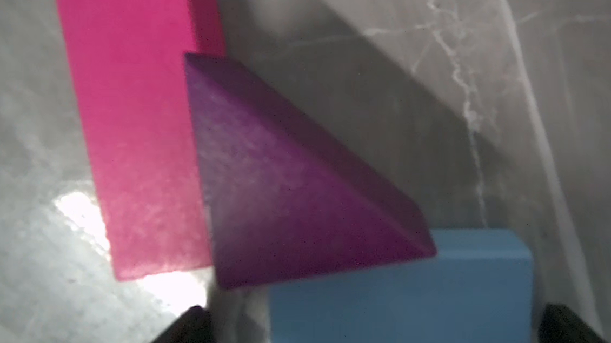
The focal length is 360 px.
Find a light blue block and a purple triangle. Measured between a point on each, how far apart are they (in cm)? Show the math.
Light blue block: pixel (436, 317), depth ~ 7.9 cm
Purple triangle: pixel (306, 214), depth ~ 6.4 cm
Difference across the image ~ 3.6 cm
Depth difference = 7.9 - 6.4 = 1.5 cm
Total distance = sqrt(difference across the image**2 + depth difference**2) = sqrt(3.6**2 + 1.5**2) = 3.9 cm
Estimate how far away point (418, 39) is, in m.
0.09
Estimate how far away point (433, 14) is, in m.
0.09
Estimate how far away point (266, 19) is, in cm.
8.8
